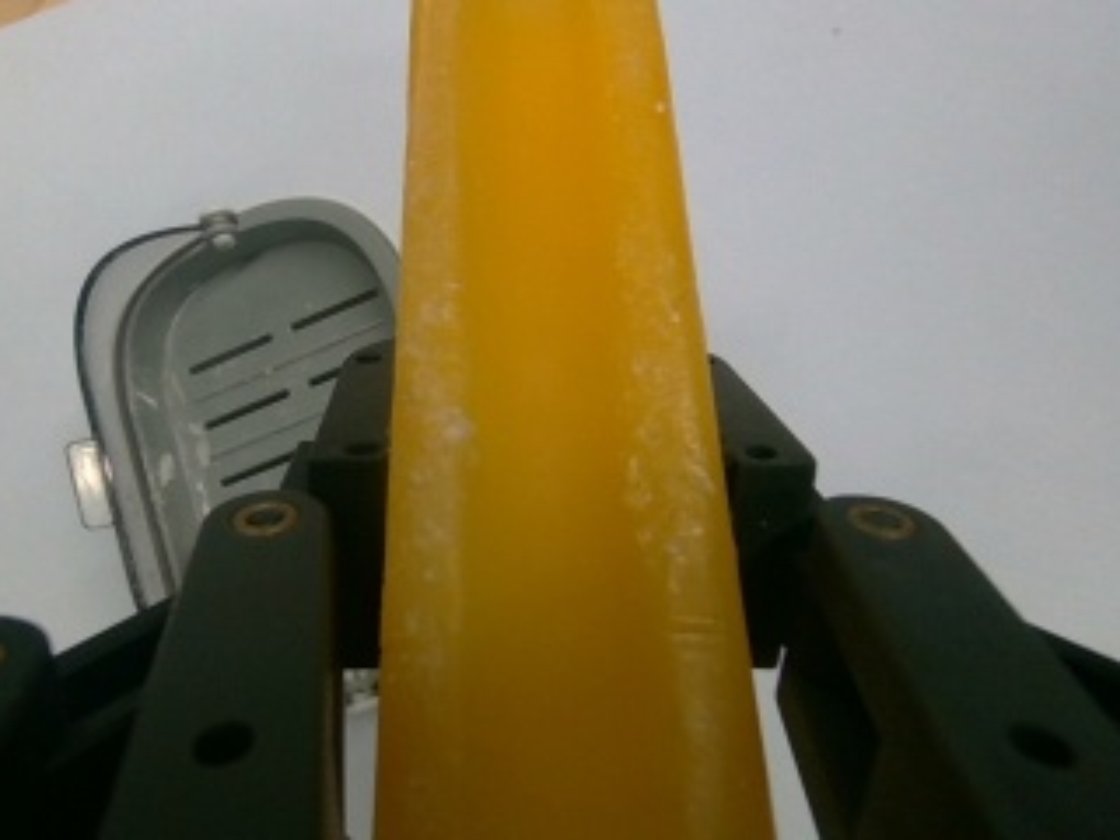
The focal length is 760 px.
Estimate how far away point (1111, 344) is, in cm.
25.2
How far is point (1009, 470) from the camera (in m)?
0.24
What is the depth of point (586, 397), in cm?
7.5
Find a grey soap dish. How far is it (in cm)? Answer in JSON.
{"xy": [236, 302], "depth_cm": 20.7}
